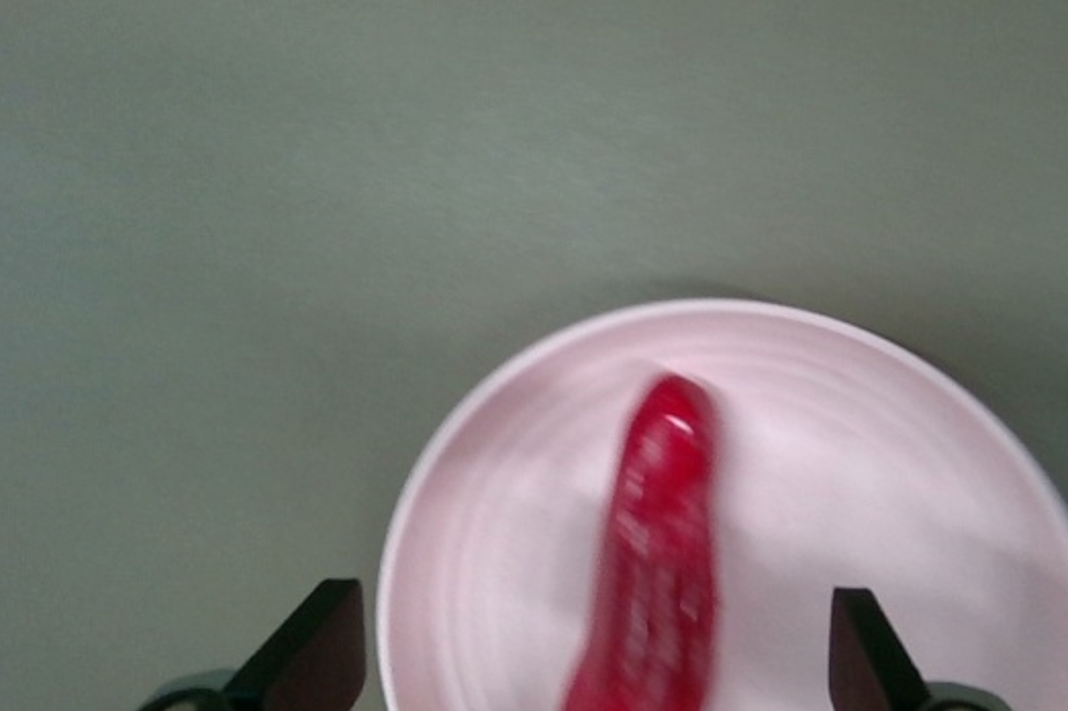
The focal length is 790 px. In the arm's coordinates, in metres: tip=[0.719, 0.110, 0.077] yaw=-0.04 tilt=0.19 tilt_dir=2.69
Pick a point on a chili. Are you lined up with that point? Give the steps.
Chili: pixel (646, 620)
Going straight down, the gripper lands at: (642, 558)
Gap right in the image ~ 0.001 m
Gap up in the image ~ -0.017 m
Image right, in the arm's axes = (cos(yaw), sin(yaw)) = (cos(-0.04), sin(-0.04)) = (0.999, -0.040)
Image up, in the arm's axes = (-sin(yaw), cos(yaw)) = (0.040, 0.999)
Move = gap right * image right + gap up * image up = 0.001 * (0.999, -0.040) + (-0.017) * (0.040, 0.999) = (0.000, -0.017) m
Goal = tip + move = (0.719, 0.110) + (0.000, -0.017) = (0.719, 0.093) m
Distance to move = sqrt(0.000**2 + (-0.017)**2) = 0.017 m
Lined up (within 0.02 m)? 0.017 < 0.02, so yes
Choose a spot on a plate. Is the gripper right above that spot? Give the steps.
Plate: pixel (915, 507)
Going straight down, the gripper lands at: (642, 558)
Gap right in the image ~ 0.073 m
Gap up in the image ~ 0.012 m
Image right, in the arm's axes = (cos(yaw), sin(yaw)) = (cos(-0.04), sin(-0.04)) = (0.999, -0.040)
Image up, in the arm's axes = (-sin(yaw), cos(yaw)) = (0.040, 0.999)
Move = gap right * image right + gap up * image up = 0.073 * (0.999, -0.040) + 0.012 * (0.040, 0.999) = (0.073, 0.009) m
Goal = tip + move = (0.719, 0.110) + (0.073, 0.009) = (0.792, 0.119) m
Distance to move = sqrt(0.073**2 + 0.009**2) = 0.074 m
Lined up (within 0.02 m)? 0.074 >= 0.02, so no
